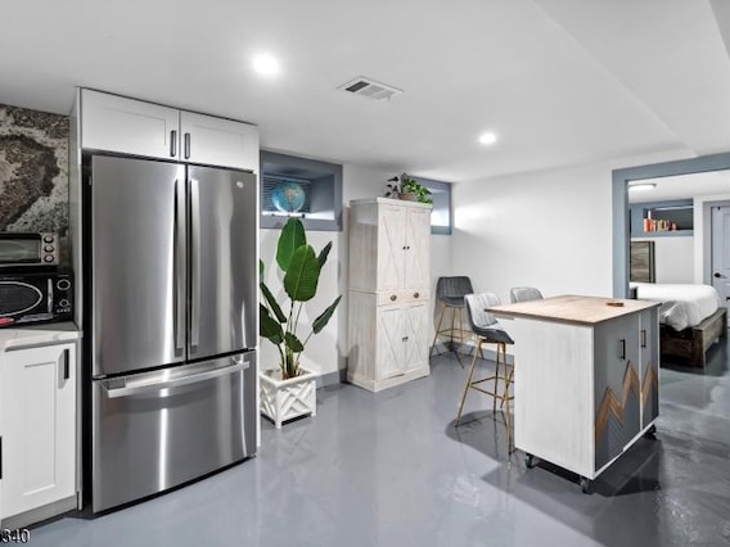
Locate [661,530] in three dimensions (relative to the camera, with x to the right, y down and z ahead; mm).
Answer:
(1457, 1267, 2073)

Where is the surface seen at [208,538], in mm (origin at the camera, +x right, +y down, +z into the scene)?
(-759, 1291, 2086)

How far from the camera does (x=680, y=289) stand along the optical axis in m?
6.01

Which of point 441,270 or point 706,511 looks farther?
point 441,270

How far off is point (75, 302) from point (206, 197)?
96 centimetres

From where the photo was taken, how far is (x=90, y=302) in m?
2.31

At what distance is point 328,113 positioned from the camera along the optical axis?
2877mm

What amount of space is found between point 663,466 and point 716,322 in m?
4.53

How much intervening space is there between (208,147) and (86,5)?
1.15m

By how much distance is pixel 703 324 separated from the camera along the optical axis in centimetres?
523

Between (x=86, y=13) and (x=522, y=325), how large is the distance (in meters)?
2.67

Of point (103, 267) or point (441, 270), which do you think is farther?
point (441, 270)

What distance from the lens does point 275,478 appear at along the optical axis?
8.69 feet

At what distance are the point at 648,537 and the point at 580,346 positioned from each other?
0.95 metres

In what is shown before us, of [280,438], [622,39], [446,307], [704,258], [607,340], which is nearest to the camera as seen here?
[622,39]

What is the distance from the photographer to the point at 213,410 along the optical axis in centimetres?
269

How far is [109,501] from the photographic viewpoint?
2.31 metres

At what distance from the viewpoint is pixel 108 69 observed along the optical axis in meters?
2.16

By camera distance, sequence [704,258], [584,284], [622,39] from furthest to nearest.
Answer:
[704,258], [584,284], [622,39]

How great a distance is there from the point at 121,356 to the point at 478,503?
213cm

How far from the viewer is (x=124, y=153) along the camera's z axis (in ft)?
7.99

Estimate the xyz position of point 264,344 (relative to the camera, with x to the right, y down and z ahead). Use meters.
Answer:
(-0.94, 0.66, 3.98)

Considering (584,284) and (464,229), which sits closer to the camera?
(584,284)
